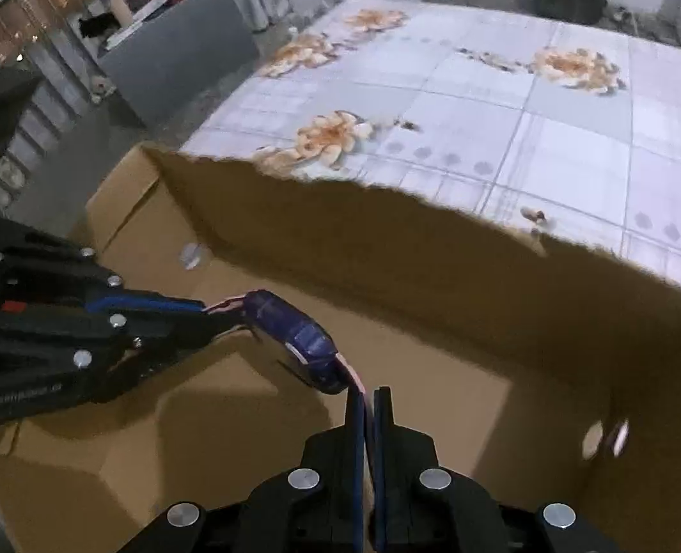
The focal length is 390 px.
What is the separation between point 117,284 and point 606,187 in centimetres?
30.0

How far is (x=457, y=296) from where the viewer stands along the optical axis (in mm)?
167

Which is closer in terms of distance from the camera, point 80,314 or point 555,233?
point 80,314

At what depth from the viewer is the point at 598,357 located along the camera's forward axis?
0.465ft

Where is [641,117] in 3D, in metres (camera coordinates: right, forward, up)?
(0.251, 0.243, 0.143)

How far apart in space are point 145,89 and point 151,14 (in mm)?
283

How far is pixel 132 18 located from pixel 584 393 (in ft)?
5.24

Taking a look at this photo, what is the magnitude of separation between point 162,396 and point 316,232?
158 millimetres

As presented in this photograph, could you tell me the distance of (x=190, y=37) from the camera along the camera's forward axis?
3.654 ft

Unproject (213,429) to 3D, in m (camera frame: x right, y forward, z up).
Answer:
(-0.079, 0.217, -0.091)

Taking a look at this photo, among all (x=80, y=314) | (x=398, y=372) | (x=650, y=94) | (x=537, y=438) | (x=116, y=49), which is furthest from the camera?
(x=116, y=49)

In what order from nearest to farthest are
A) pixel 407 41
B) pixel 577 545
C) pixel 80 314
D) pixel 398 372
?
pixel 577 545, pixel 80 314, pixel 398 372, pixel 407 41

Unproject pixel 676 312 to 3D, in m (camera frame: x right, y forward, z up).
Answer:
(0.107, 0.092, -0.010)

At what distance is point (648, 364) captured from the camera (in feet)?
0.40

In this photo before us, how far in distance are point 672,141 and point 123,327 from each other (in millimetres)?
386

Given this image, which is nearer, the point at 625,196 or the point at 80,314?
the point at 80,314

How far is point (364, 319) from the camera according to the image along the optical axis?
0.718 ft

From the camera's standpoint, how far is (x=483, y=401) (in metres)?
0.18

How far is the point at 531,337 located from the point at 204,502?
7.95 inches

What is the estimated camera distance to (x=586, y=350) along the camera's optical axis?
0.470ft

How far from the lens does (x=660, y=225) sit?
193 millimetres

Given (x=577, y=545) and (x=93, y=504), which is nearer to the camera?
(x=577, y=545)

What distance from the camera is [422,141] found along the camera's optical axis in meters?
0.29
